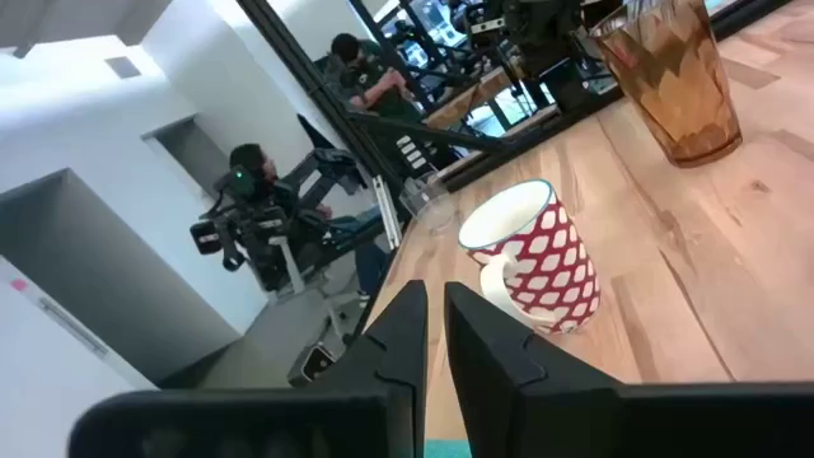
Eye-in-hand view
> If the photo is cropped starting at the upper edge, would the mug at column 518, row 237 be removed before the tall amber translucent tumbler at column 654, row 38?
no
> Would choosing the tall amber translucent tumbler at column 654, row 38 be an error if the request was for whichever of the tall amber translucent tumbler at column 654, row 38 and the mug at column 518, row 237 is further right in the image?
no
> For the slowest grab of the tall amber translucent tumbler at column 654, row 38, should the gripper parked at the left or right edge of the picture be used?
left
